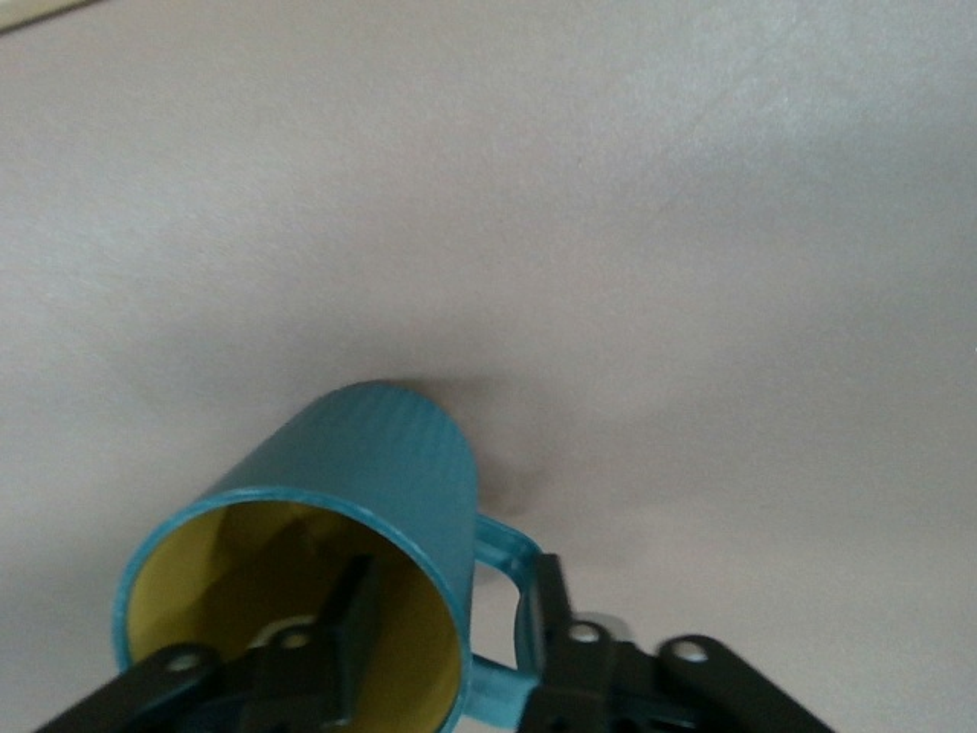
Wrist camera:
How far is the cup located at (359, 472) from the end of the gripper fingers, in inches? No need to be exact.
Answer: 2 inches
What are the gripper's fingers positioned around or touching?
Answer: The side of a blue mug
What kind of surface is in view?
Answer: A plain, light grey surface
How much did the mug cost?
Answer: The photo can't show what the mug cost.
